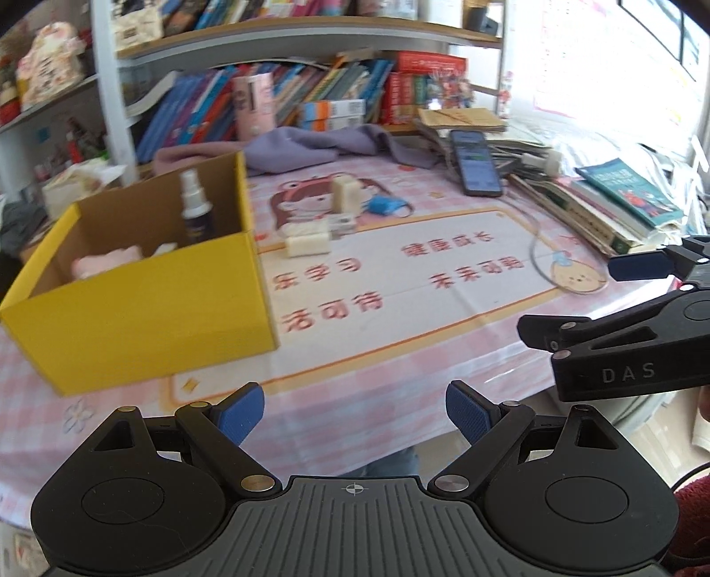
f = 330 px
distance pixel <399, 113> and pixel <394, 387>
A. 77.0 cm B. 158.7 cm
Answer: A.
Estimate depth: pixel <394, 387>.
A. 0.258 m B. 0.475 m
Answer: A.
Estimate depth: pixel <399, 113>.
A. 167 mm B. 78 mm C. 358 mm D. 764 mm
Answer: D.
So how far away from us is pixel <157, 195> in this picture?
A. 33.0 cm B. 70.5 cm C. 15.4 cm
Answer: A.
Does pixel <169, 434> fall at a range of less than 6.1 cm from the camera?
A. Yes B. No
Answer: B.
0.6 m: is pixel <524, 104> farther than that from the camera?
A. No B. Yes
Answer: B.
